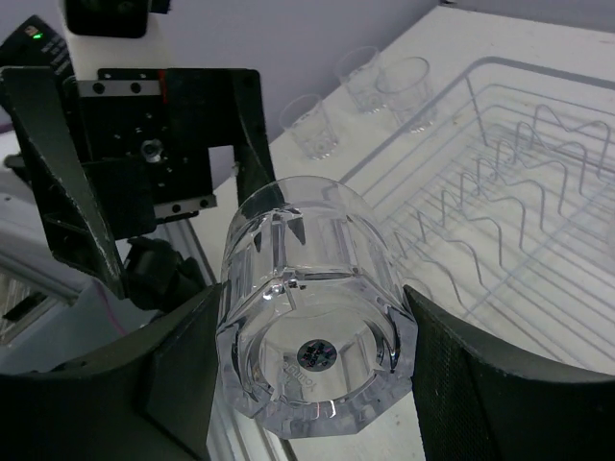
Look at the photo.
Would the centre of the photo get closer to the dish rack @ <492, 202> if the dish rack @ <492, 202> were nudged slightly rightward? No.
To move the dish rack @ <492, 202> to the centre of the picture, should it be slid left or right? Left.
